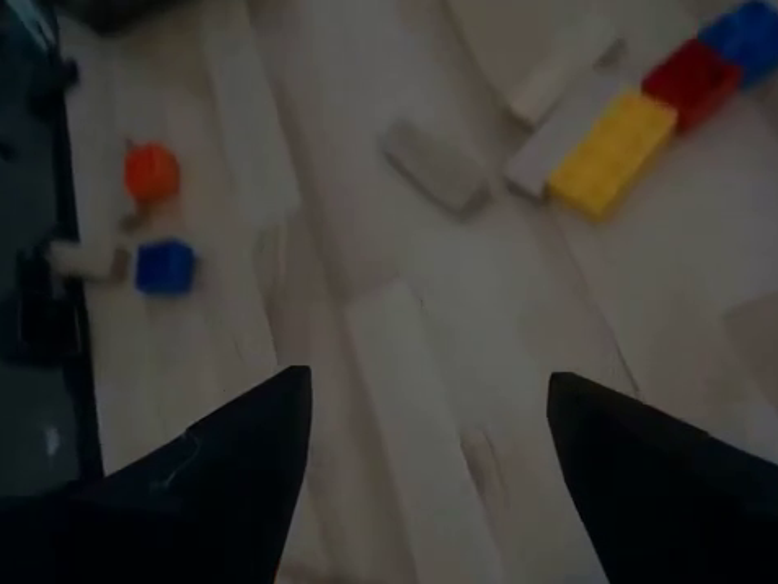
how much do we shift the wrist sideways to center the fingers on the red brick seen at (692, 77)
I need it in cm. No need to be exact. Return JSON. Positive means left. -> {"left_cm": -14}
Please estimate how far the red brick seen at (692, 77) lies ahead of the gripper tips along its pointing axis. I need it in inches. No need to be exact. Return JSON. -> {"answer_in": 7}
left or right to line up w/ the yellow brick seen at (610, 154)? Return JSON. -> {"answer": "right"}
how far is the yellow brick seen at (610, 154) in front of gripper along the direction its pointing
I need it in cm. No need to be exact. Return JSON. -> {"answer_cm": 18}
